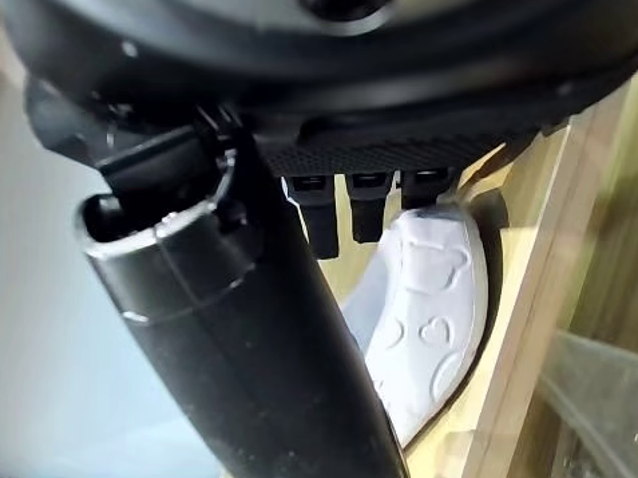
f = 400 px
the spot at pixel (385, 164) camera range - 0.081 m
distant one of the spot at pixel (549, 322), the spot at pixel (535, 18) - the spot at pixel (549, 322)
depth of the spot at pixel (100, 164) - 0.057 m
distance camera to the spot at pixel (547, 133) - 0.103 m
